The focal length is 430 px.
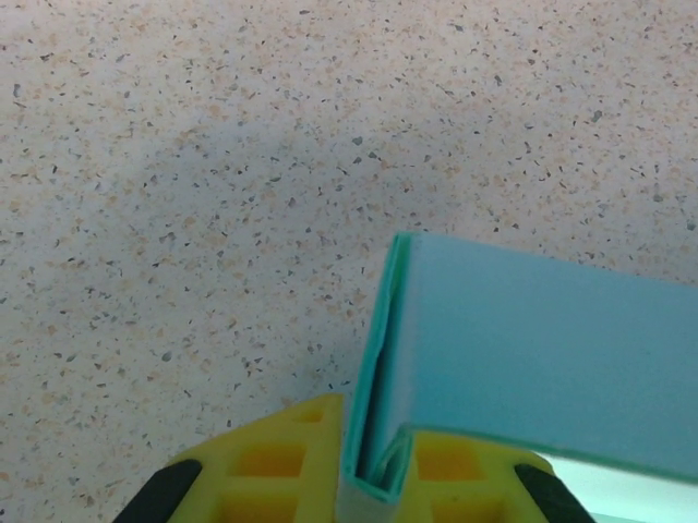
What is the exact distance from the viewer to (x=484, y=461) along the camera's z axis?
0.063 m

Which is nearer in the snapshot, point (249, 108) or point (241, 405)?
point (241, 405)

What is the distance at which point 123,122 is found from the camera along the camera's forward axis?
17.0cm

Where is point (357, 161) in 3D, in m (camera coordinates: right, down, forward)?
(0.003, -0.040, 0.173)

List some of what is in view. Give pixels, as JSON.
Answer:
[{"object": "paper box", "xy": [545, 349]}]

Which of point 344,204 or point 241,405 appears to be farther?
point 344,204

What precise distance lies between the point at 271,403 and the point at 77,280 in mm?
82

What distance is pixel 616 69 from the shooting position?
197mm

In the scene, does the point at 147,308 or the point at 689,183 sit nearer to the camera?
the point at 147,308

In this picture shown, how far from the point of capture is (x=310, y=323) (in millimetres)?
153

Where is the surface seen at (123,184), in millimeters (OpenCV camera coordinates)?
(-87, -29, 162)

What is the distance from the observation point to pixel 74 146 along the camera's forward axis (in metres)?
0.165

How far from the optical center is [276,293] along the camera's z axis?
155mm

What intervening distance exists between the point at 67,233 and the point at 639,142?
239 mm

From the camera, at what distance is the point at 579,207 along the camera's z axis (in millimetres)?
175

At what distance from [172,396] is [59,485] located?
0.042 metres

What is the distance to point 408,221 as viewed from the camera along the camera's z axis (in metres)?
0.167

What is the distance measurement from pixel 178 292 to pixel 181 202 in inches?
1.39
